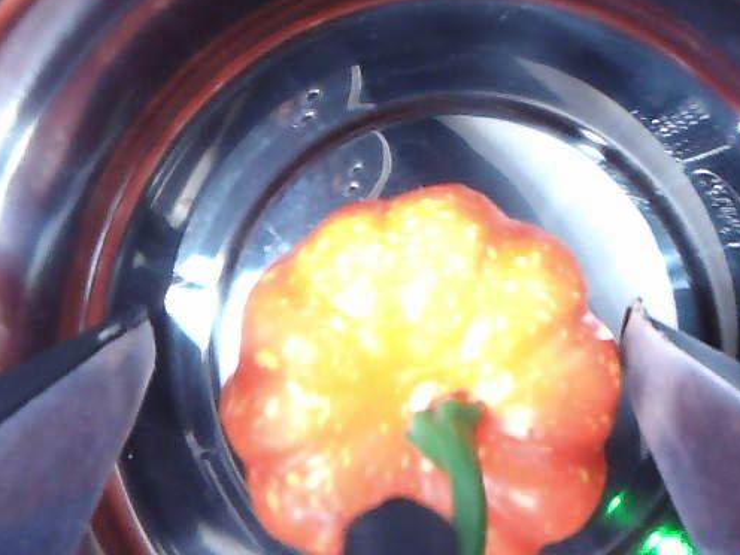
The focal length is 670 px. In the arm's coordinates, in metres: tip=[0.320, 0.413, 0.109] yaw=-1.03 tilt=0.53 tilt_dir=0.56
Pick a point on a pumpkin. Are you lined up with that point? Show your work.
Pumpkin: pixel (422, 361)
Going straight down, the gripper lands at: (388, 324)
Error right in the picture: about 0.006 m
Error up in the picture: about -0.005 m
Picture right, in the arm's axes = (cos(yaw), sin(yaw)) = (cos(-1.03), sin(-1.03)) = (0.515, -0.857)
Picture up, in the arm's axes = (-sin(yaw), cos(yaw)) = (0.857, 0.515)
Move = error right * picture right + error up * picture up = 0.006 * (0.515, -0.857) + (-0.005) * (0.857, 0.515) = (-0.001, -0.008) m
Goal = tip + move = (0.320, 0.413) + (-0.001, -0.008) = (0.319, 0.405) m
Distance to move = sqrt((-0.001)^2 + (-0.008)^2) = 0.008 m
Lined up (within 0.02 m)? 0.008 < 0.02, so yes
